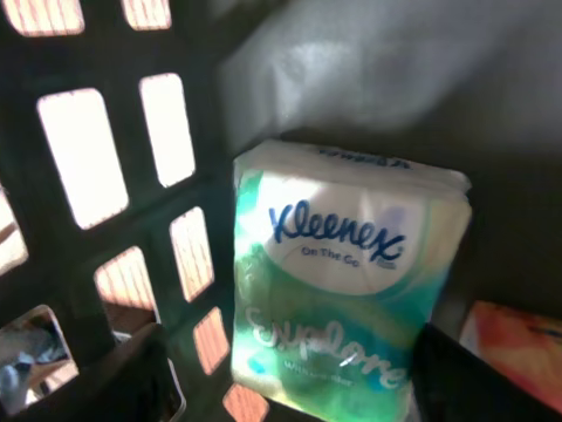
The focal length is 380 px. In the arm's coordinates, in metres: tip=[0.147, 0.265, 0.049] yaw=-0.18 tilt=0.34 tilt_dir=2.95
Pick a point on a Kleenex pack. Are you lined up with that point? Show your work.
Kleenex pack: pixel (354, 218)
Where the gripper would land: (281, 346)
Offset right in the picture ≈ 0.015 m
Offset up in the picture ≈ 0.036 m
Picture right, in the arm's axes = (cos(yaw), sin(yaw)) = (cos(-0.18), sin(-0.18)) = (0.984, -0.179)
Picture up, in the arm's axes = (-sin(yaw), cos(yaw)) = (0.179, 0.984)
Move = offset right * picture right + offset up * picture up = 0.015 * (0.984, -0.179) + 0.036 * (0.179, 0.984) = (0.021, 0.033) m
Target = tip + move = (0.147, 0.265) + (0.021, 0.033) = (0.168, 0.298) m
Distance to move = sqrt(0.021^2 + 0.033^2) = 0.039 m
Lined up (within 0.02 m)? 0.039 >= 0.02, so no
